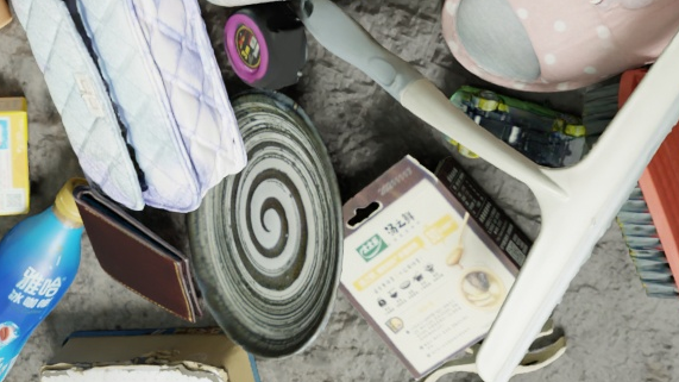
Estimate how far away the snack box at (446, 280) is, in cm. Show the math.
Edge pixels: (362, 188), (486, 335)
Physical size ≈ 12.7 cm
Size in the image = sqrt((486 - 362)^2 + (335 - 188)^2) = 192 px
Focal length ≈ 1090 px
Depth = focal length * physical size / size in the image = 1090 * 12.7 / 192 = 72.1 cm
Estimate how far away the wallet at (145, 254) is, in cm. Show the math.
Edge pixels: (79, 212), (200, 308)
Physical size ≈ 11.1 cm
Size in the image = sqrt((200 - 79)^2 + (308 - 212)^2) = 154 px
Depth = focal length * physical size / size in the image = 1090 * 11.1 / 154 = 78.6 cm
